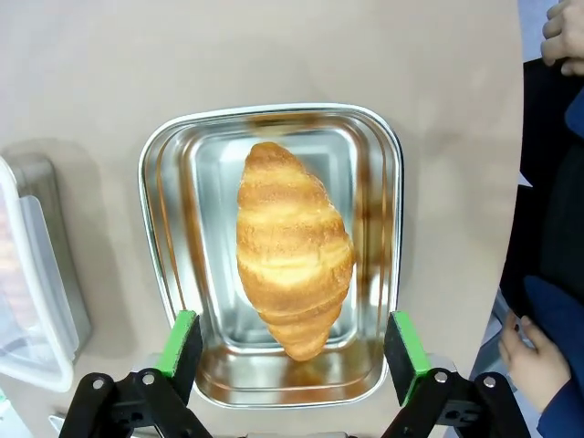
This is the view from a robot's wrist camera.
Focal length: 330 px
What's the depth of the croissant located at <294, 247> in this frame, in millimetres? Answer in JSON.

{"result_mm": 169}

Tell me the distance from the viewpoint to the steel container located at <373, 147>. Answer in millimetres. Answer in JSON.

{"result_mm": 167}

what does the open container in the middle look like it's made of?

shiny metal

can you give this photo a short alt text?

a robot gripper reaches toward an open metal container with a croissant inside, while a person sits nearby.

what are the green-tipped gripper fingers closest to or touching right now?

the rim of the open container

